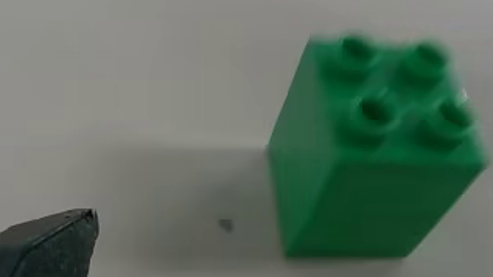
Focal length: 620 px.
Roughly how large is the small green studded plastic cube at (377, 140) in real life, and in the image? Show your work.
Actual span ≈ 5.0 cm
Opposite edges: (377, 41), (377, 257)
Apparent span = 257 − 41 = 216 px
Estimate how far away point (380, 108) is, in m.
0.122
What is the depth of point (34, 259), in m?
0.075
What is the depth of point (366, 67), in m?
0.126
